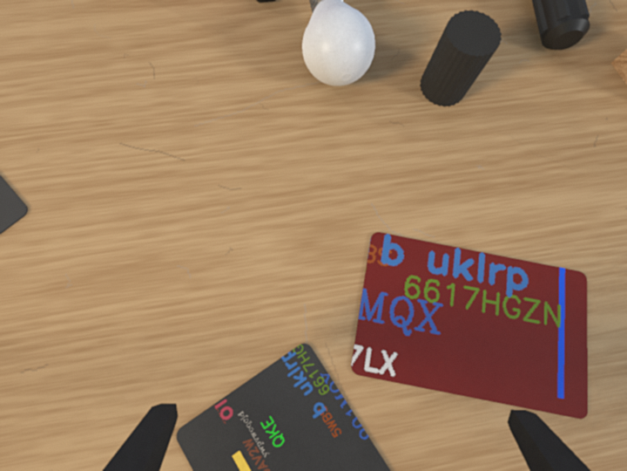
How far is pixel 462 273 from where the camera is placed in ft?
0.49

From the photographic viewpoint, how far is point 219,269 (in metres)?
0.14

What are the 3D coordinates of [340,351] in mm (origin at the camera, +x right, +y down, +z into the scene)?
(10, 42, 140)

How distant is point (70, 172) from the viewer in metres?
0.15

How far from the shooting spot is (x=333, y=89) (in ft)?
0.55

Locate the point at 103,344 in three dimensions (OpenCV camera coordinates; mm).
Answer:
(-74, 39, 136)

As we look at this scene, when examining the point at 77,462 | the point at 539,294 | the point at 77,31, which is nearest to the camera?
the point at 77,462

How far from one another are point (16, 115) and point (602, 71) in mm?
258

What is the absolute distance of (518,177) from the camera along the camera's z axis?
0.531ft

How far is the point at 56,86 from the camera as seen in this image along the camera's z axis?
6.40 inches

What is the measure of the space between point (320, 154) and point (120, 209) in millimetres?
82

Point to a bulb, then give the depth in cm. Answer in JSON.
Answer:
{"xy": [337, 43], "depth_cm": 14.3}

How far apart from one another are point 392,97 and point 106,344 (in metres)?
0.15

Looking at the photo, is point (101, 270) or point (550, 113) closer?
point (101, 270)

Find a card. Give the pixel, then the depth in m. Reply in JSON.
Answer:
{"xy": [474, 325], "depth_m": 0.144}

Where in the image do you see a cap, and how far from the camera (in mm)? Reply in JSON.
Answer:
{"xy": [460, 57], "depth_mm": 142}

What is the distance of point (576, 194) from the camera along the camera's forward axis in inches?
6.34

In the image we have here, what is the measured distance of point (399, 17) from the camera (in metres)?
0.18

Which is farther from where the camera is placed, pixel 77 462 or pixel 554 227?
pixel 554 227

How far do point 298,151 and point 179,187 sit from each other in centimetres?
5.0
